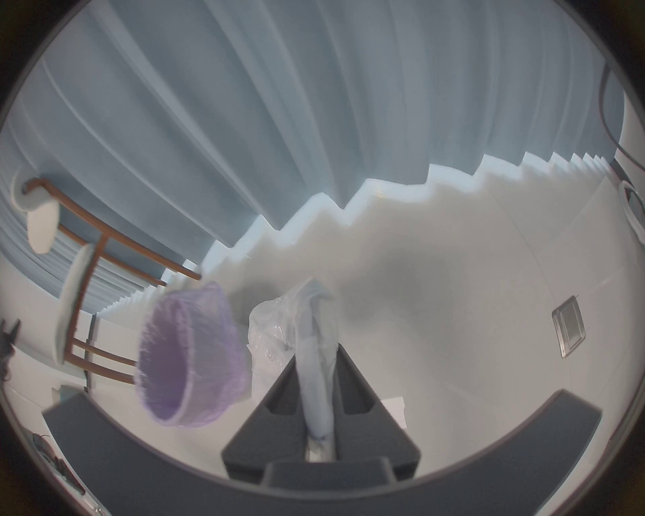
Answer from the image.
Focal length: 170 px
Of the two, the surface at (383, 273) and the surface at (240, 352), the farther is the surface at (383, 273).
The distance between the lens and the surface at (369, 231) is 452 mm.
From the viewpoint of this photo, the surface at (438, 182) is 445 mm away.
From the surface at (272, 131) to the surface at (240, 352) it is 451 mm.
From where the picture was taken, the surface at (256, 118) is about 298 mm away.
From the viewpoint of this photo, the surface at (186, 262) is 608 mm away.
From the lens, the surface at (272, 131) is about 344 mm away.
